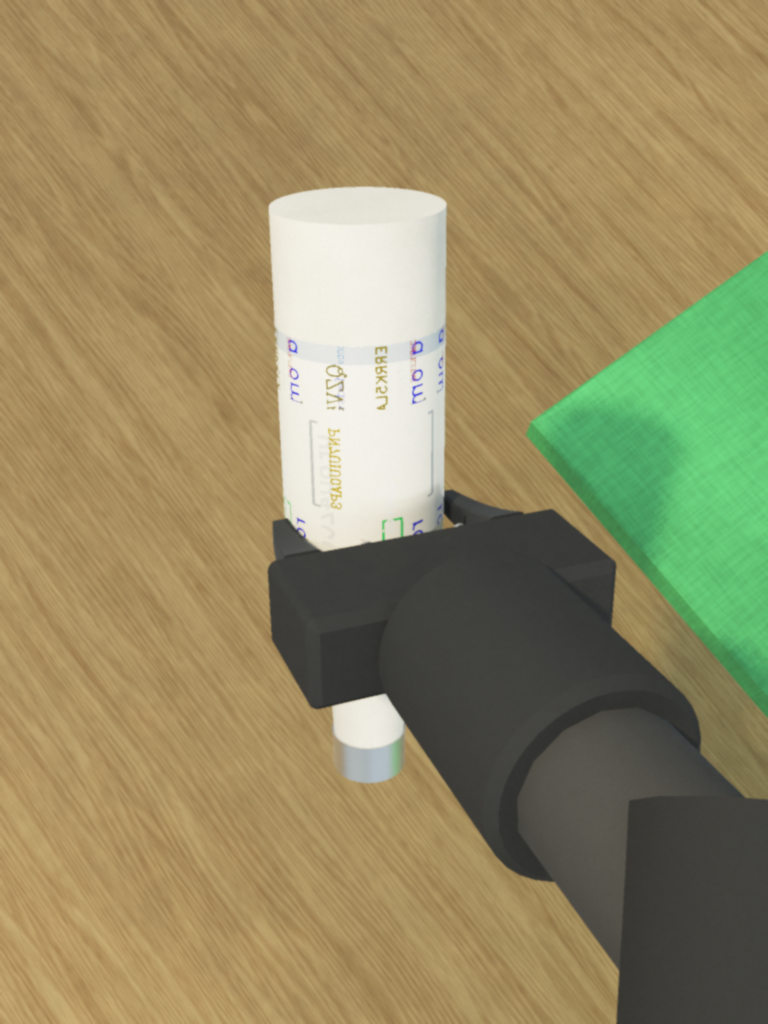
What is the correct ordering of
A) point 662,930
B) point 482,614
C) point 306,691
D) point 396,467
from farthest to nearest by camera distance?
point 396,467, point 306,691, point 482,614, point 662,930

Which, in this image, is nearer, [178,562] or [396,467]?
[396,467]

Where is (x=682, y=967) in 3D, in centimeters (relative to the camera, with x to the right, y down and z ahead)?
(5.8, 8.9, 24.1)

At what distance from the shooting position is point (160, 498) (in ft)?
5.859

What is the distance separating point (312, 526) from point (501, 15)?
6.113 feet

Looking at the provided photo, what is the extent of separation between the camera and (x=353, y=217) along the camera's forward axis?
40.0 cm

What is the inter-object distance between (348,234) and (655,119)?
1797 mm

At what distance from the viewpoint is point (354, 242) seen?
0.392 m

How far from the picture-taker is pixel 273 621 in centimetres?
40.4

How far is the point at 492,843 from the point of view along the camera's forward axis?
1.035ft

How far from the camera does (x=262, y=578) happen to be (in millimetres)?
1755

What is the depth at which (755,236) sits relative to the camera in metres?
1.974

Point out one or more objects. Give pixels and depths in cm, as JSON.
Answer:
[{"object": "bottle", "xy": [361, 393], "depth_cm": 41.4}]

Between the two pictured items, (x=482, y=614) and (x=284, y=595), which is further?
(x=284, y=595)

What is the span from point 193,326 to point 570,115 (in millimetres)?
719

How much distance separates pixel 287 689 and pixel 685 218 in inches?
38.71

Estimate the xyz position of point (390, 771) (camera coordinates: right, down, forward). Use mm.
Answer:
(3, 106, 505)

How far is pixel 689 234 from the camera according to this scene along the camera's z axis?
196.9 cm
